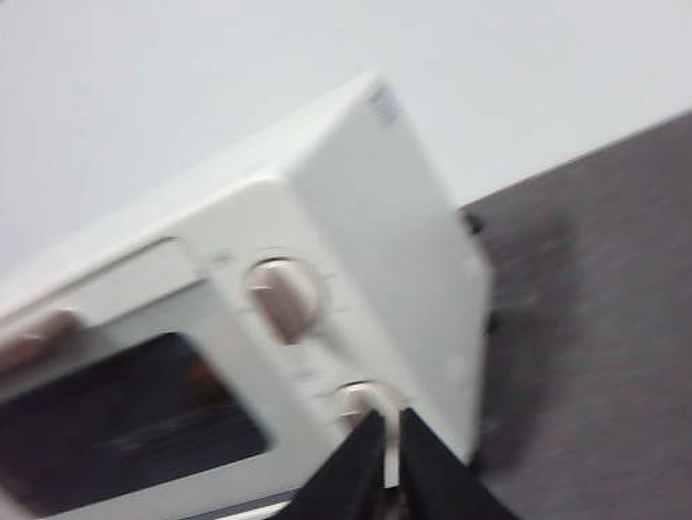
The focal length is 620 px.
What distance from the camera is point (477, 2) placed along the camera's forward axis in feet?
2.01

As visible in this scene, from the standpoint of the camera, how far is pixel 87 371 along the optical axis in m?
0.35

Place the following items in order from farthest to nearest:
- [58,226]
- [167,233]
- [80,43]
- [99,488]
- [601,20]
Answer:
1. [58,226]
2. [80,43]
3. [601,20]
4. [99,488]
5. [167,233]

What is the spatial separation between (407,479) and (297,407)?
22.8cm

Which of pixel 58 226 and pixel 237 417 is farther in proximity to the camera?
pixel 58 226

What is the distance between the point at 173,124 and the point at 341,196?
1.739 ft

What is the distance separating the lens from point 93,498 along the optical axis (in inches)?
16.21

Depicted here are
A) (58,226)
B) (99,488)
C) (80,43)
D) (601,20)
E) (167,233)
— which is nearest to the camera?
(167,233)

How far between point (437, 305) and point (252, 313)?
0.10 metres

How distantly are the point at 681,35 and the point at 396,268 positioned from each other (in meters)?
0.46

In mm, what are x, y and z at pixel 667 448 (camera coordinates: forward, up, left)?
(283, -89, -152)

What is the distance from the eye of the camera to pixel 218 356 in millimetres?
315

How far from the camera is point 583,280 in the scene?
45.0 cm

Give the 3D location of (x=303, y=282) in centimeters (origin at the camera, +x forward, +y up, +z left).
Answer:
(27.4, -1.0, 1.8)

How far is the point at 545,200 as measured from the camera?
61.9 cm

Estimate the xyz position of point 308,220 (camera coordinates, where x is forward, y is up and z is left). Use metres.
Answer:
(0.260, 0.017, 0.016)

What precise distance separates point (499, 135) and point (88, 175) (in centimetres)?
51.8

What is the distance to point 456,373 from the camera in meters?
0.33

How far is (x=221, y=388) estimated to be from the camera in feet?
1.07

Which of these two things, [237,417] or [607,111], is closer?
[237,417]

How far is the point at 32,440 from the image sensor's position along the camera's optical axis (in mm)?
392

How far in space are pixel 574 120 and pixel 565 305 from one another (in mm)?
294

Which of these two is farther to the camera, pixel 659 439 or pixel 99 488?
pixel 99 488
